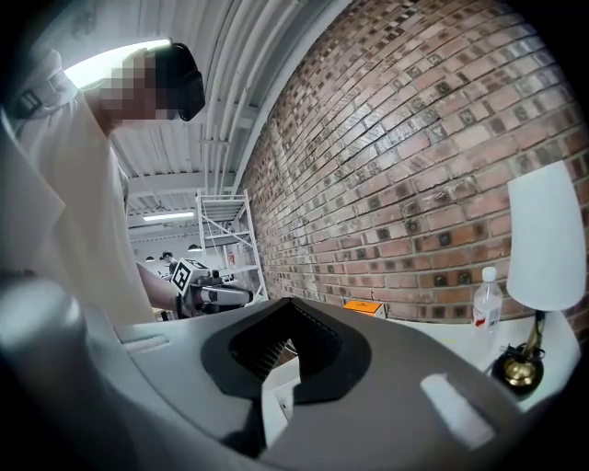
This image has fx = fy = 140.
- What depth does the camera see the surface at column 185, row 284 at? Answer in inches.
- Roughly 21.1 in from the viewpoint.
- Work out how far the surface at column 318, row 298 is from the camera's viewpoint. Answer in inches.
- Approximately 33.9 in.
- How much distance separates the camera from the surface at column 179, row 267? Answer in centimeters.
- I'd say 59.4 cm.
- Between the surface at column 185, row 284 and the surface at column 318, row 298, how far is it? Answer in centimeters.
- It comes to 77.4 cm.
